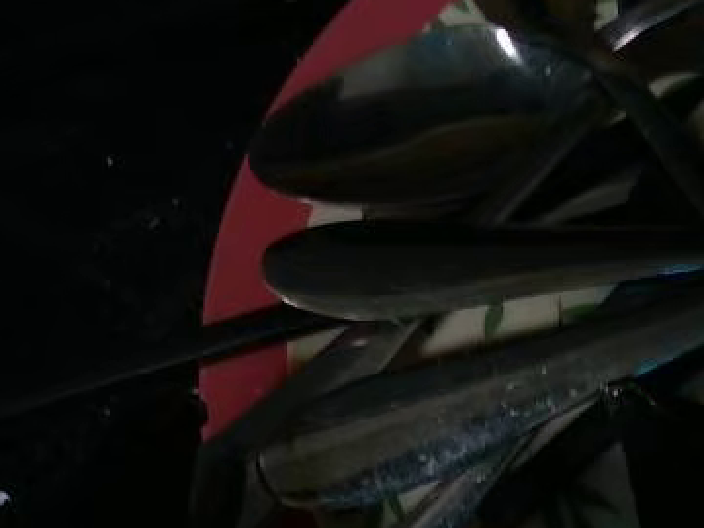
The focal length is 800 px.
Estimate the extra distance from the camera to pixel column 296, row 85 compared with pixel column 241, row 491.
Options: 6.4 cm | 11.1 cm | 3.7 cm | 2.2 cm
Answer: 3.7 cm
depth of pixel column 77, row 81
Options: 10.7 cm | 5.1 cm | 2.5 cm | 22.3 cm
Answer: 22.3 cm
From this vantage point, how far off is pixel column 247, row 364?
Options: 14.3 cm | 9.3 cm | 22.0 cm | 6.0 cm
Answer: 14.3 cm
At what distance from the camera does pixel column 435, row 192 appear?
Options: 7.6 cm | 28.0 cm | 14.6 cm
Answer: 14.6 cm
